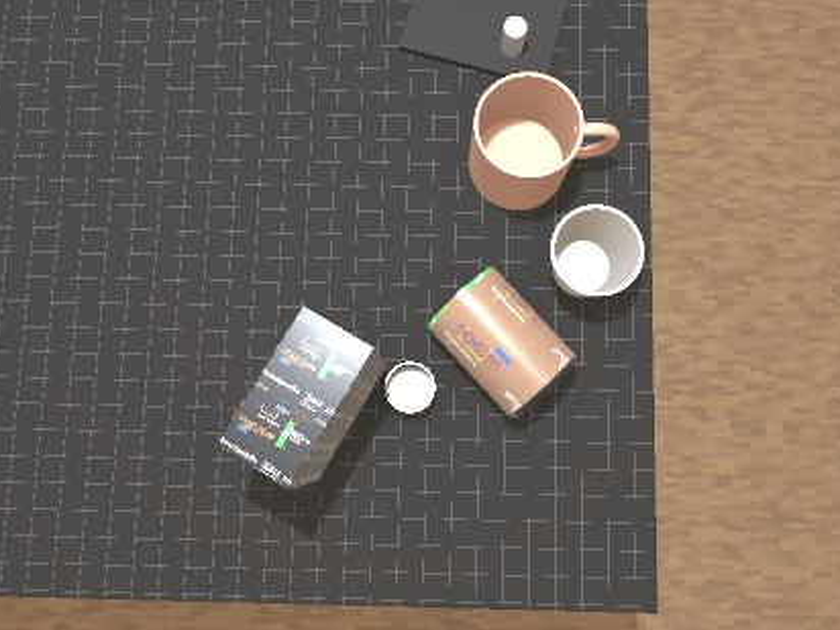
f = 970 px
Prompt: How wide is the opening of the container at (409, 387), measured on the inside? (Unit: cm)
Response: 3.9 cm.

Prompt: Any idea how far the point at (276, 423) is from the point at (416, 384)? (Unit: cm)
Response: 19.4 cm.

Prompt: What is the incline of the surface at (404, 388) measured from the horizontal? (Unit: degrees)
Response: 0°.

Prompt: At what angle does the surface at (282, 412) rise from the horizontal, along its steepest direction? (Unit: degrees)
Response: 0°.

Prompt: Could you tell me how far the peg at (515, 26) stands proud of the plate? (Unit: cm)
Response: 4.2 cm.

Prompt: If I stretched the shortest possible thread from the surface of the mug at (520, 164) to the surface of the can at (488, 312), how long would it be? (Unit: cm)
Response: 6.1 cm.

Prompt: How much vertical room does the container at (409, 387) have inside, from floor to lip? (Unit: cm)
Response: 2.5 cm.

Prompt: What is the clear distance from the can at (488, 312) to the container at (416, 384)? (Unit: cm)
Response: 2.4 cm.

